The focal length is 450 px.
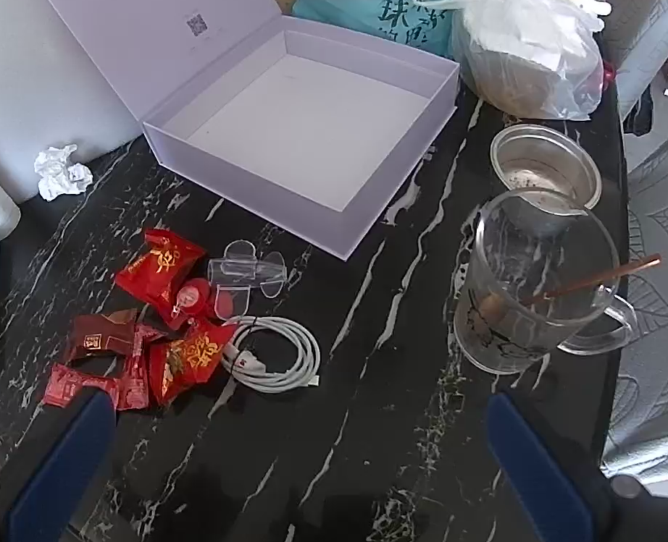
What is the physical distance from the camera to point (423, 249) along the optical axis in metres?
0.358

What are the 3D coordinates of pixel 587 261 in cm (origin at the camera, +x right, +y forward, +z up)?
(16.7, 26.2, 0.5)

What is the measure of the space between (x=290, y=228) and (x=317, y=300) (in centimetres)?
6.9

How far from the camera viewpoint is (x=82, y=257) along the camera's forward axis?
36.8cm

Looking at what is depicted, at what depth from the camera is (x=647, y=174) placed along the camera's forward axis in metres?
0.421

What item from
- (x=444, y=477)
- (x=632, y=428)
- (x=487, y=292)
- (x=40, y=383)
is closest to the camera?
(x=487, y=292)

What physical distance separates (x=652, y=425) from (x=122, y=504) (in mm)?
478

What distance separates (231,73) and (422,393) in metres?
0.375

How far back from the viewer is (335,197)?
15.17 inches

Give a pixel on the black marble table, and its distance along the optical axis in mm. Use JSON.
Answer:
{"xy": [375, 338], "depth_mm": 322}

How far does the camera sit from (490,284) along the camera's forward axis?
0.226 meters

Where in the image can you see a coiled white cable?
(277, 356)

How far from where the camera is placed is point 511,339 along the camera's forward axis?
241 mm

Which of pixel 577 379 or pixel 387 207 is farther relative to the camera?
pixel 387 207

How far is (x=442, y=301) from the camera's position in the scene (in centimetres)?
33.4

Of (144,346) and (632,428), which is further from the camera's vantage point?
(632,428)

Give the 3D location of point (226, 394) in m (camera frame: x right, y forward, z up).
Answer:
(-0.075, 0.304, -0.088)

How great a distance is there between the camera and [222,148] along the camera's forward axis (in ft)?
1.385

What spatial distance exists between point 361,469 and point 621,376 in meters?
0.320

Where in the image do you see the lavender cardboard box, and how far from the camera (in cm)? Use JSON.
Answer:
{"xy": [303, 128], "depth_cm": 43.1}
